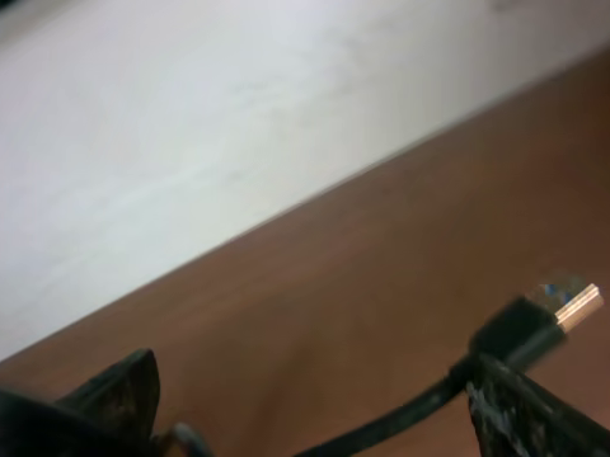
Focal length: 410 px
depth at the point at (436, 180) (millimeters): 552
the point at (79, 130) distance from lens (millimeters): 517
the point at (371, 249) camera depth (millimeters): 521
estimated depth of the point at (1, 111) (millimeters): 486
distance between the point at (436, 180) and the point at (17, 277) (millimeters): 626
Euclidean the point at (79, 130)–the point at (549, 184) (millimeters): 570
